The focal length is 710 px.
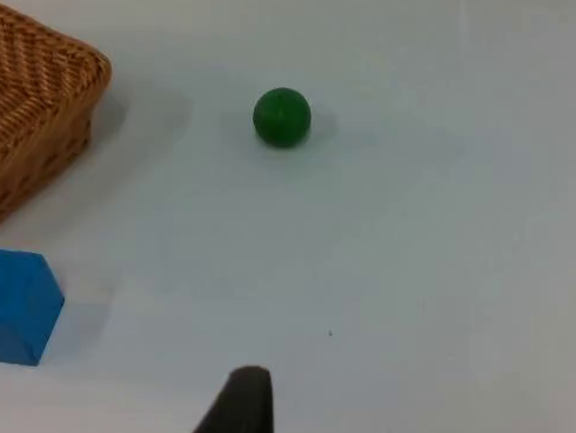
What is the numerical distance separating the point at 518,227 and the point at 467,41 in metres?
0.21

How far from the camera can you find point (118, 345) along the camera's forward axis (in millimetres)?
449

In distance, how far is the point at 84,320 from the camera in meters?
0.46

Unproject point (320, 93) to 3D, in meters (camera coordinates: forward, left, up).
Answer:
(0.598, -0.027, 0.103)

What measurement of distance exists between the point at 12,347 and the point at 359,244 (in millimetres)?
228

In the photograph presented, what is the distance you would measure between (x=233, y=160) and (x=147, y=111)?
0.09m

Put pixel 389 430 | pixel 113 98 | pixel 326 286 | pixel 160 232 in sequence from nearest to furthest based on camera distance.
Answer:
pixel 389 430
pixel 326 286
pixel 160 232
pixel 113 98

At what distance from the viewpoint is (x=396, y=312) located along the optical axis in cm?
45.5

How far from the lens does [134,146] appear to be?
56.6cm

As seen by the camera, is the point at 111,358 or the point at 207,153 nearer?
the point at 111,358

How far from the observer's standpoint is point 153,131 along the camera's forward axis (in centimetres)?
57.6

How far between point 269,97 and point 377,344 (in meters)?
0.21

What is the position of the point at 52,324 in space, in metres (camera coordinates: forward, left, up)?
(0.456, 0.148, -0.068)

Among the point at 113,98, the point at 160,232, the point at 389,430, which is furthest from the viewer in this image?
the point at 113,98

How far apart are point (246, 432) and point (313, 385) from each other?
1.116 ft

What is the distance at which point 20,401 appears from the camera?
0.43m

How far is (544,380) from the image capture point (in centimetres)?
42.0

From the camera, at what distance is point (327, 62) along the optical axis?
2.048 feet

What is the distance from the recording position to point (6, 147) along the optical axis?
0.47 m

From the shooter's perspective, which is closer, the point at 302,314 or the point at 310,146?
the point at 302,314

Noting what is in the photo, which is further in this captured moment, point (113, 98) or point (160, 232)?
point (113, 98)

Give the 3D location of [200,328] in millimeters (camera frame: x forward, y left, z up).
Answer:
(454, 55, -71)

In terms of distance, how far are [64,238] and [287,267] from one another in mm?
160
